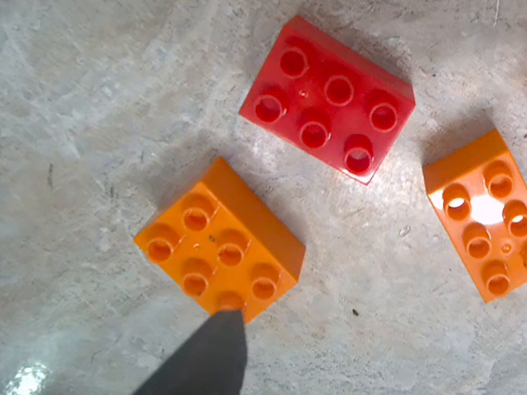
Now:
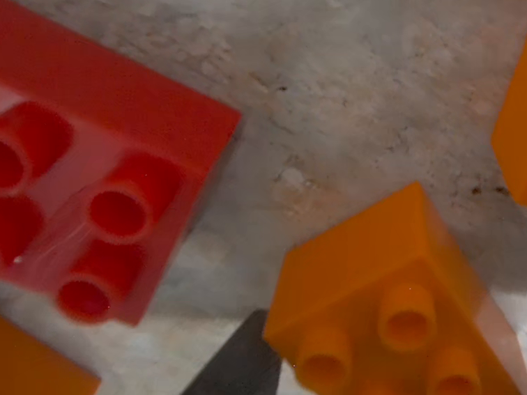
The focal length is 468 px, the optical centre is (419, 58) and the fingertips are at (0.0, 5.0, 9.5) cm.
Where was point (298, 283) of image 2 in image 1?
[438, 174]
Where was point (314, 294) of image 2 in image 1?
[450, 175]
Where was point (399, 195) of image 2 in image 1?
[487, 135]
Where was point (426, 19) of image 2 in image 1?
[506, 43]
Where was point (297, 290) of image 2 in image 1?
[439, 177]
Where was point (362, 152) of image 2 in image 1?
[469, 111]
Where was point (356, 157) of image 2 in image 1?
[466, 114]
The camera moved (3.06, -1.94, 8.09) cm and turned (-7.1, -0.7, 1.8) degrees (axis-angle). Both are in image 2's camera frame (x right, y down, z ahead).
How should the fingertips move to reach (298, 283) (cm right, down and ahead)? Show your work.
Match in image 1: (438, 174)
Lens distortion: small
Without the rotation = (438, 174) rotated by (7.1, 0.7, -1.8) degrees = (446, 113)
Disparity in y = 113 - 283 = -170 px
Pixels from centre = 113 - 58 = 55 px
Depth = (focal length × move down - pixels from centre × move ahead) / disparity = (468 × (-1.94) - 55 × 8.09) / (-170) = (-907.92 - 444.95) / (-170) = -1352.87 / (-170) = 8.0 cm
Right of the camera ≈ -2.0 cm
Down from the camera ≈ 3.6 cm
From the fingertips = (right, down, depth) - fingertips = (-2.0, 3.6, 8.0) - (0.0, 5.0, 9.5) = (-2.0, -1.4, -1.5) cm
If I closed now, would that point be between the fingertips? no
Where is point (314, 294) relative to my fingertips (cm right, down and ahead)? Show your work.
Match in image 1: (450, 175)
Lens distortion: small
Without the rotation = (450, 175) rotated by (7.1, 0.7, -1.8) degrees = (458, 114)
Disparity in y = 114 - 294 = -180 px
Pixels from centre = 114 - 58 = 56 px
Depth = (focal length × move down - pixels from centre × move ahead) / disparity = (468 × (-1.94) - 56 × 8.09) / (-180) = (-907.92 - 453.04) / (-180) = -1360.96 / (-180) = 7.6 cm
Right of the camera ≈ -1.7 cm
Down from the camera ≈ 3.6 cm
From the fingertips = (right, down, depth) - fingertips = (-1.7, 3.6, 7.6) - (0.0, 5.0, 9.5) = (-1.7, -1.4, -1.9) cm
If I closed now, would that point be between the fingertips? no
